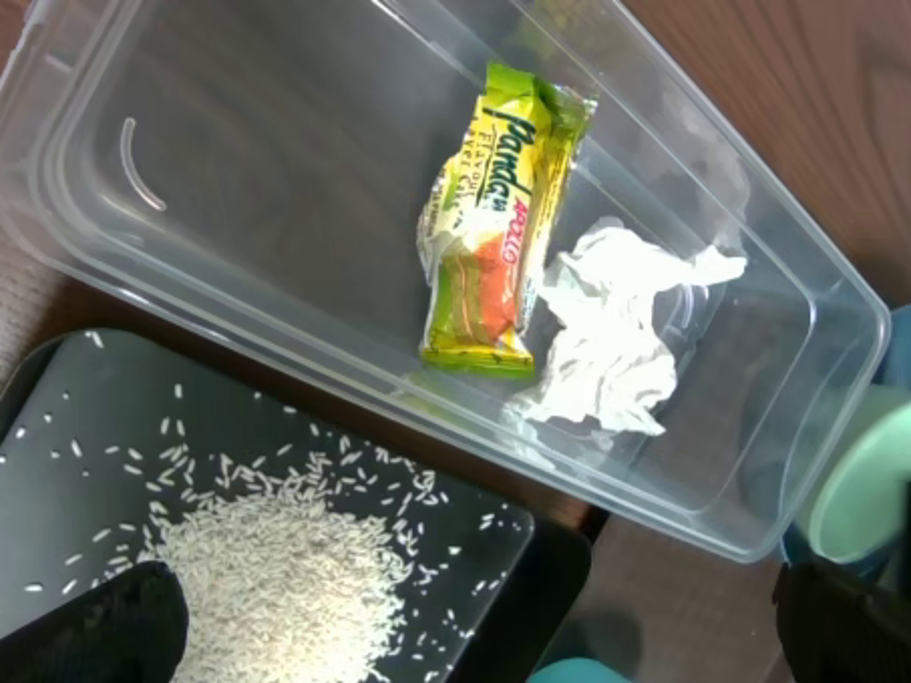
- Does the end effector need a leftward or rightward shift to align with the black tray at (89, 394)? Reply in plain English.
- It's left for the black tray at (89, 394).
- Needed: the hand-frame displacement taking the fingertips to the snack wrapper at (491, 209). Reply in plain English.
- 0.2 in to the right, 0.6 in up and 7.1 in forward.
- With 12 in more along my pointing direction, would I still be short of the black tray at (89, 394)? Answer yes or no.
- no
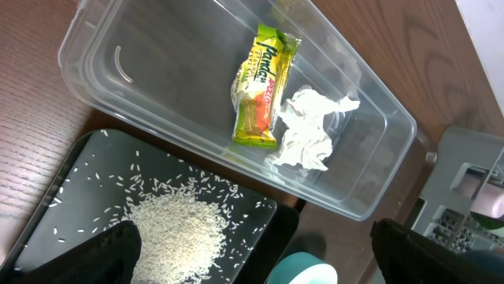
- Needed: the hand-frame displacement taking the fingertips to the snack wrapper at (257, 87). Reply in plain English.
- 0.2 in to the right, 0.4 in up and 7.0 in forward.
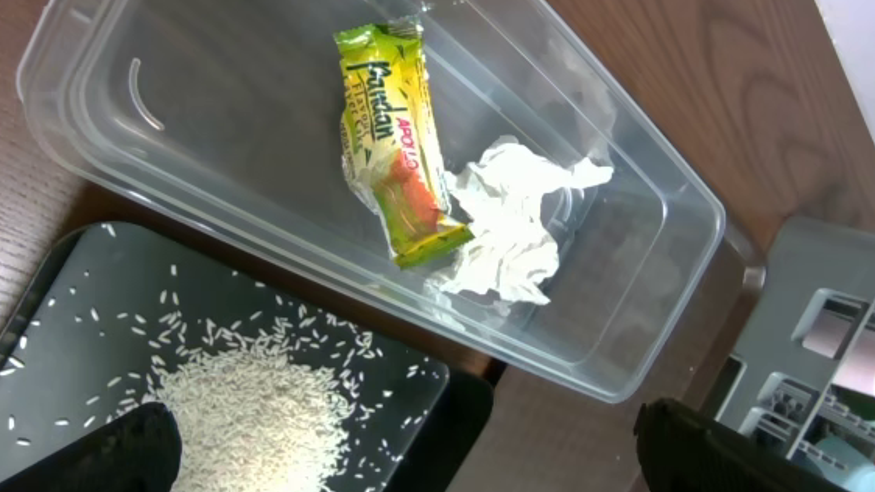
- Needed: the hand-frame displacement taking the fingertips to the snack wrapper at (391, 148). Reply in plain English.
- 0.2 in to the left, 0.1 in up and 7.4 in forward.
